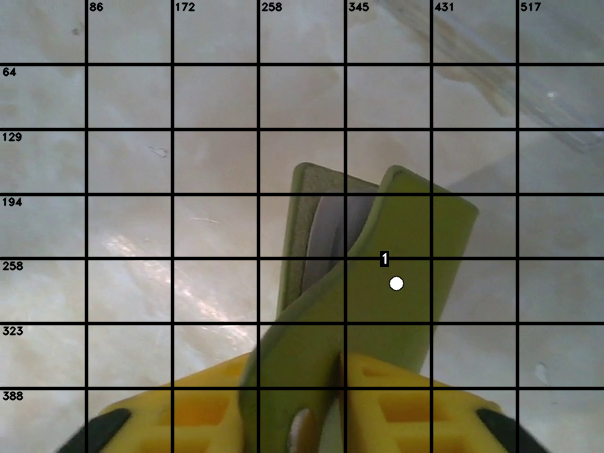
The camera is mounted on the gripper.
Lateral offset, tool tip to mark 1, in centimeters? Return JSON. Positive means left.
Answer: {"left_cm": -2.6}
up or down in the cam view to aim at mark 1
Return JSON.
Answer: {"estimate": "up"}
